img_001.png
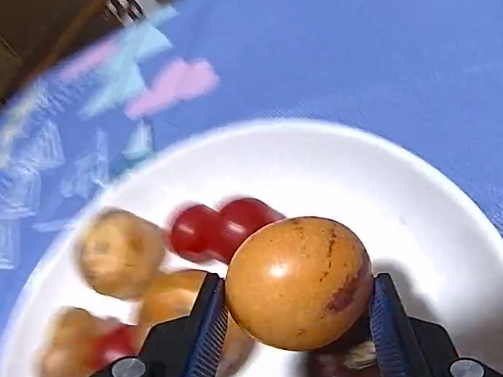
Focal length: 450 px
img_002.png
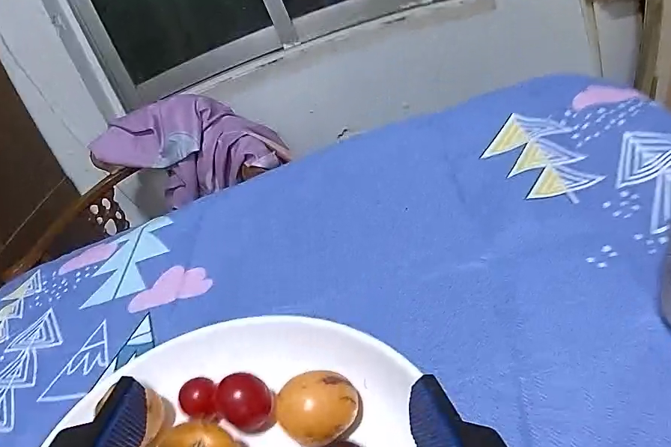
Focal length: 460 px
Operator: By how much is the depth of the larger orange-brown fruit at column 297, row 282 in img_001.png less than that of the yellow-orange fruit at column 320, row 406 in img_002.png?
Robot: 10.2 centimetres
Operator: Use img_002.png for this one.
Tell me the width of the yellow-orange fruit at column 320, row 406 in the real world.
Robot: 4.0 centimetres
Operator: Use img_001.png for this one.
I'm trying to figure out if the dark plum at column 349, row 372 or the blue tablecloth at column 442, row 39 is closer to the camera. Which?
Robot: the dark plum
